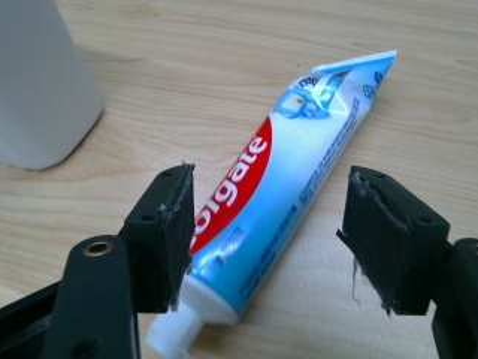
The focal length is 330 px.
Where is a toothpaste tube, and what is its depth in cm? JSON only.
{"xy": [251, 214], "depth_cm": 13.6}
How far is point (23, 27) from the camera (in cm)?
14.9
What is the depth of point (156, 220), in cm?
7.2
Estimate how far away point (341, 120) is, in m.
0.175
